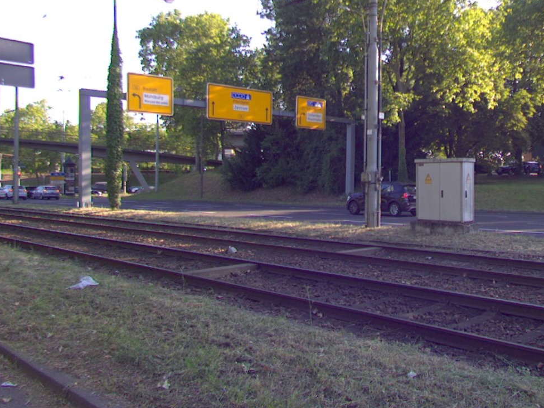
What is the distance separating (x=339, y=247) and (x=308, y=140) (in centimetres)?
3580

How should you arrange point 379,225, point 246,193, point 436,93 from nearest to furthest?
1. point 379,225
2. point 436,93
3. point 246,193

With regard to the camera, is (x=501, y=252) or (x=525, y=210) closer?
(x=501, y=252)

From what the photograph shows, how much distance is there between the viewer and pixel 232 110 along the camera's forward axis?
33428 mm

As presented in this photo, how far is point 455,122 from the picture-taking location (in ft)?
156

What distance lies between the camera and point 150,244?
14.4m

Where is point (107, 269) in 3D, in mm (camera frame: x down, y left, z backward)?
(1083, 2788, -10302)

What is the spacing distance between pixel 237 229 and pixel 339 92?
34.9 metres

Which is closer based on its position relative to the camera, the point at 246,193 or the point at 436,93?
the point at 436,93

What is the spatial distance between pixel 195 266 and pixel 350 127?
30602 mm

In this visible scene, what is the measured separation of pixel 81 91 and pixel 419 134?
2507 cm

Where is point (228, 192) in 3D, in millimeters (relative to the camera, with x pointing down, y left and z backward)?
(-1160, 3942, -54277)

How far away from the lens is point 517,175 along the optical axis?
52.6 metres

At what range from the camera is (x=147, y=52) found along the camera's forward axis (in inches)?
2642

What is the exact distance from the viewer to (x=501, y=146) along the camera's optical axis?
1780 inches

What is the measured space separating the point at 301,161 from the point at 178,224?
29.5m

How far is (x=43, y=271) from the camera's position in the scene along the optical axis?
30.1 ft

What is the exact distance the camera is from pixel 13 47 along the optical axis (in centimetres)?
955

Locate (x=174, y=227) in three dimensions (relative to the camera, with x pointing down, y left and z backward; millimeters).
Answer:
(739, 3131, -19295)

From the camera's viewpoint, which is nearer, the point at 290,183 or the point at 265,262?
the point at 265,262

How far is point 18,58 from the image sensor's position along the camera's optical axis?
379 inches

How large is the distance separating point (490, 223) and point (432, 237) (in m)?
9.03

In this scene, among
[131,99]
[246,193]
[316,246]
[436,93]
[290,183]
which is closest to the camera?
[316,246]
